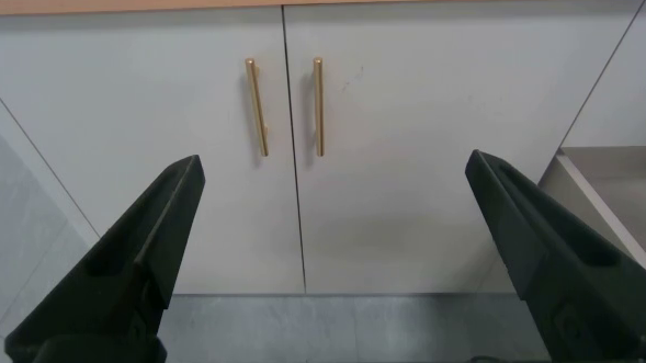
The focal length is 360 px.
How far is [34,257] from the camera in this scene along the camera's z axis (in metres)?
0.551

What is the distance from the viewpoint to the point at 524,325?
870 mm

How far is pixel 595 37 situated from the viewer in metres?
0.424

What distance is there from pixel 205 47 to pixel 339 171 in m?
0.260

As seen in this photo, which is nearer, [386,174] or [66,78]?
[66,78]

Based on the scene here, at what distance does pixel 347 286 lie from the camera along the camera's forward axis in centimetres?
79.5

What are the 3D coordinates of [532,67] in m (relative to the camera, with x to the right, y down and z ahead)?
(0.258, -0.141, 0.448)

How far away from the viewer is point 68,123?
474 millimetres

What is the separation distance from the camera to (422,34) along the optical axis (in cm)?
40.9

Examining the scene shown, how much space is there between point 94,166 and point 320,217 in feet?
1.207

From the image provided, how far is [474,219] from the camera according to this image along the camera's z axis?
2.131 feet

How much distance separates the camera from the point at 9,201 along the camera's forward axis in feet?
1.654

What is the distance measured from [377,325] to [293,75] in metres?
0.659

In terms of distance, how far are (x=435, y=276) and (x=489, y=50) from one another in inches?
19.90

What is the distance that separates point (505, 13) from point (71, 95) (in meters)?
0.532

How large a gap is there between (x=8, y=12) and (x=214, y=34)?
220mm

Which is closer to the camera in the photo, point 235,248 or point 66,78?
point 66,78

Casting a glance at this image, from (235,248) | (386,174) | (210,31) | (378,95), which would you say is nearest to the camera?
(210,31)

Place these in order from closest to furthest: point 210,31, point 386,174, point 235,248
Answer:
point 210,31 < point 386,174 < point 235,248

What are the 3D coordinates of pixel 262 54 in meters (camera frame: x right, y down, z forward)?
(-0.072, -0.149, 0.416)

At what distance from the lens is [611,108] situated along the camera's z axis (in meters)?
0.498

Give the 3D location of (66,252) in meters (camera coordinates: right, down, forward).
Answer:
(-0.461, 0.128, 0.617)
